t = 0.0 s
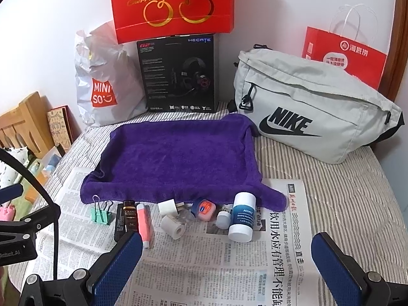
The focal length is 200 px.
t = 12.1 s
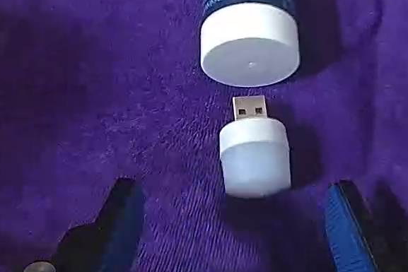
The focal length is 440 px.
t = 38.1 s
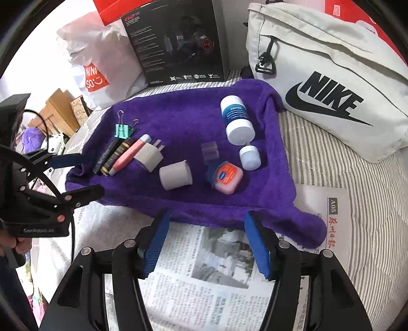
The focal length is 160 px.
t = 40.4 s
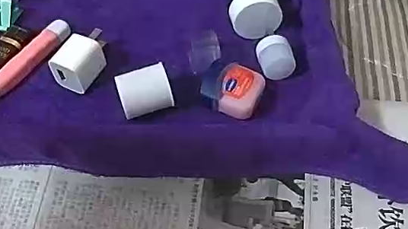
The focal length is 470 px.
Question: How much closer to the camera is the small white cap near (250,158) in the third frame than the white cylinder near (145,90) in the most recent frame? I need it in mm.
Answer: 113

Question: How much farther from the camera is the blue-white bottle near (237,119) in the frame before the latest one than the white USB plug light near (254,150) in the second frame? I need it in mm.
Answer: 46

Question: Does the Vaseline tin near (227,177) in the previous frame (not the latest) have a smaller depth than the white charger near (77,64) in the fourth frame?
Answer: yes

